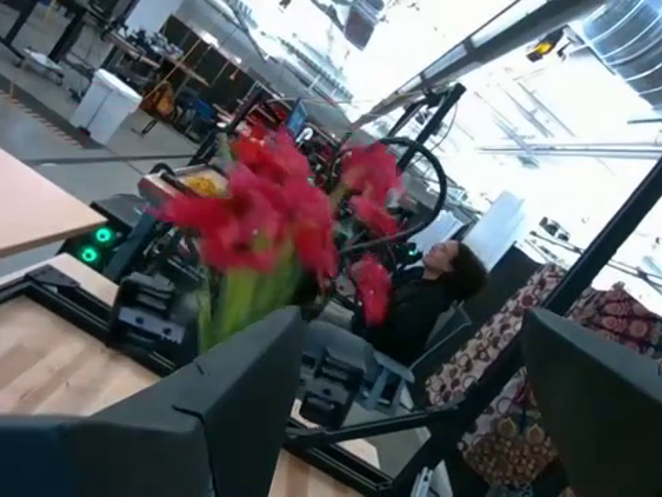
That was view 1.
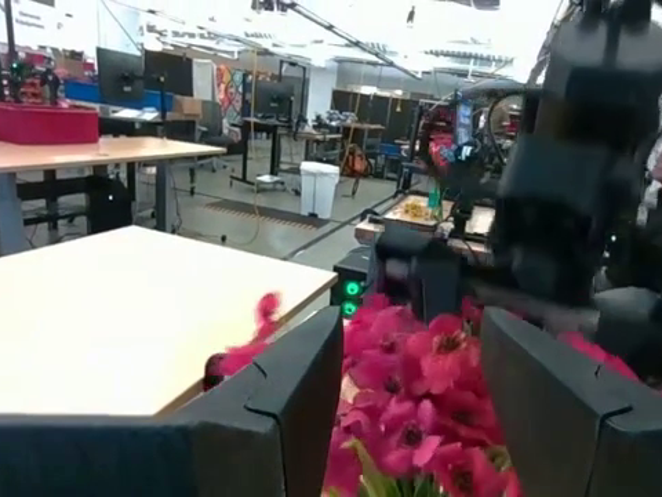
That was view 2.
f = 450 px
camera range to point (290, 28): 5.531 m
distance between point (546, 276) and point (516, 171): 0.057 m
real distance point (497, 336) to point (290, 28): 6.098 m
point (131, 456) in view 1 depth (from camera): 0.047 m
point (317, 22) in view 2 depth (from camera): 5.454 m
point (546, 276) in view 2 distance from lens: 0.222 m
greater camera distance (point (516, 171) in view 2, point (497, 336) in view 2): point (516, 171) in view 2
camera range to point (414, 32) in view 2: 5.160 m
